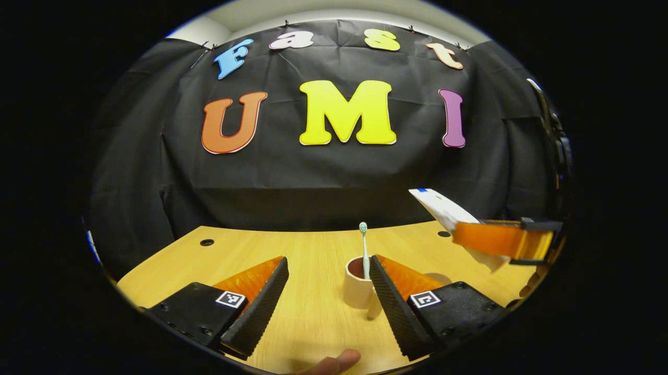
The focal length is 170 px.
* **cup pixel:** <358, 287>
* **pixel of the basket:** not visible
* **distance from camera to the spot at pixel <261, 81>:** 48.8 cm
